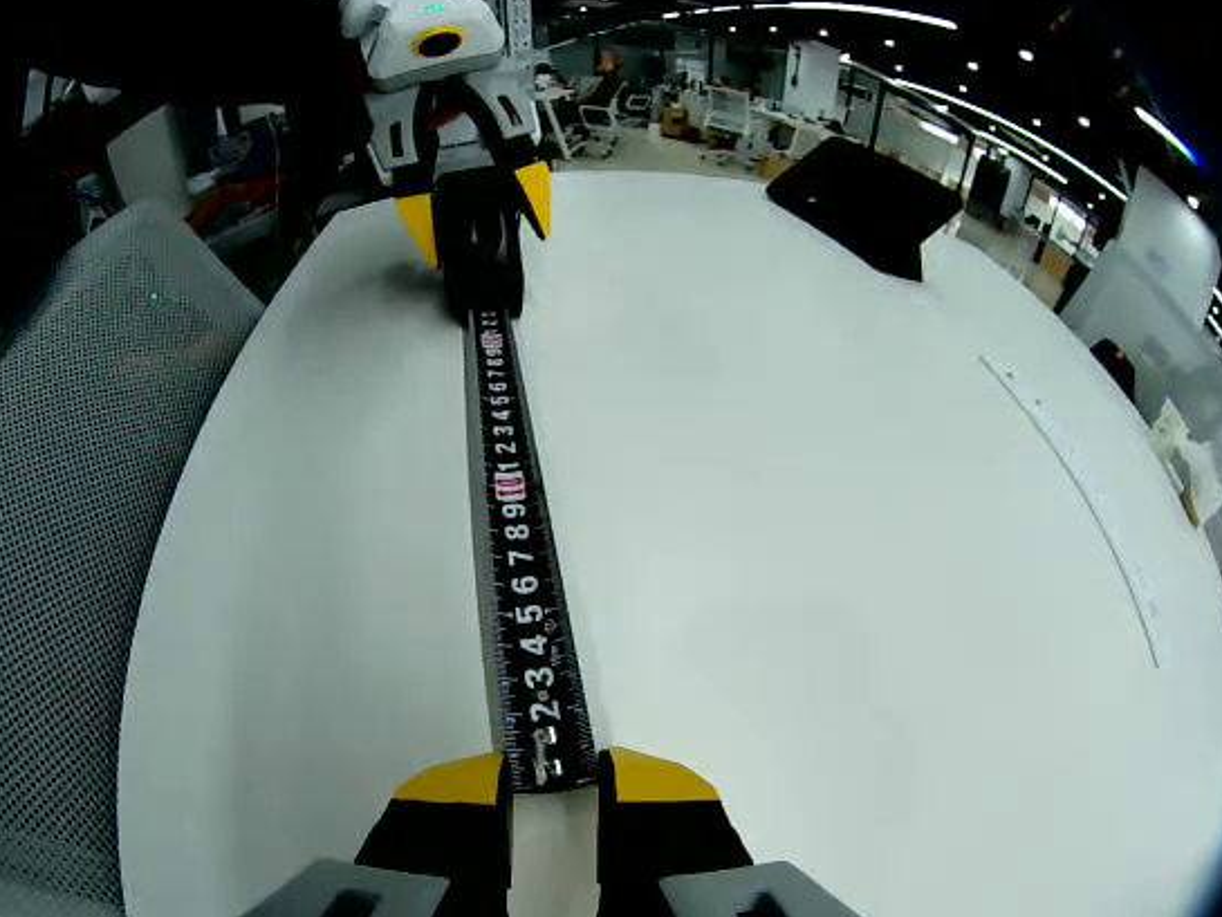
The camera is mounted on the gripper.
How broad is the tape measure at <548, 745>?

The tape measure at <548, 745>: about 2.5 cm.

